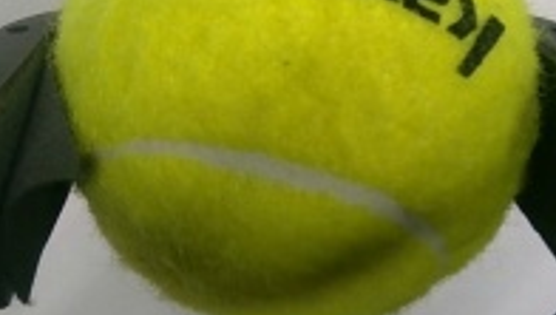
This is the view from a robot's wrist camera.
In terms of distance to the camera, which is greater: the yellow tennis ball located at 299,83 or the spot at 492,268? the spot at 492,268
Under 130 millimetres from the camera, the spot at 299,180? yes
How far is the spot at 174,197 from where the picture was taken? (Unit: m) about 0.07 metres
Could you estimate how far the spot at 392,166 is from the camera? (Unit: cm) about 7 centimetres
